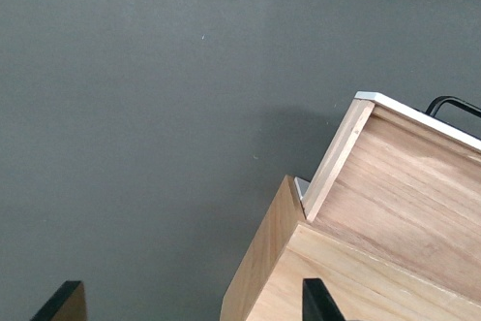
Query: hmm, the black handle... left of my hand or right? Use a full sentence.
Result: In this image, the black handle sits on the gripper's right.
Query: vertical distance from gripper axis to the black handle (tool frame)? Round it. Use a full sentence.
Result: Viewed through the wrist-mounted camera, the black handle is displaced vertically from the gripper's boresight by 11 cm up.
